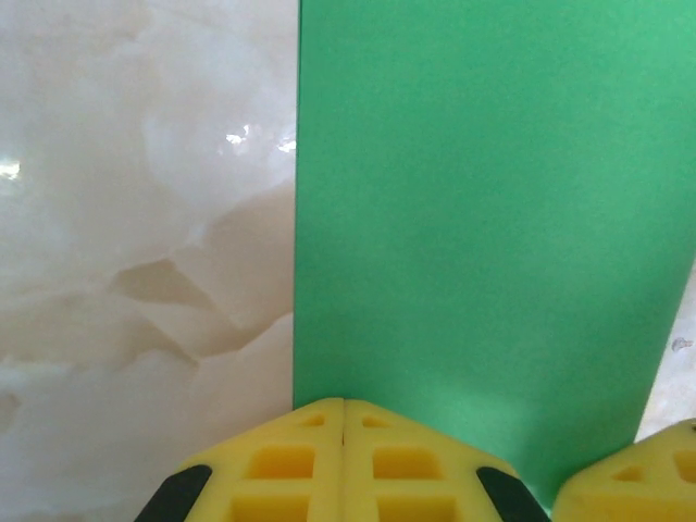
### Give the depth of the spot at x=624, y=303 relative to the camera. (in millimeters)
about 113 mm

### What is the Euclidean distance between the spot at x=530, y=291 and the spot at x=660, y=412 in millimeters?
about 111 mm

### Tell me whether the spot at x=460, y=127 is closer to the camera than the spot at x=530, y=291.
yep

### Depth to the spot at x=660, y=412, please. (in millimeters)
about 165 mm

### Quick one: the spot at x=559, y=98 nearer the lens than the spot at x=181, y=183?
nope

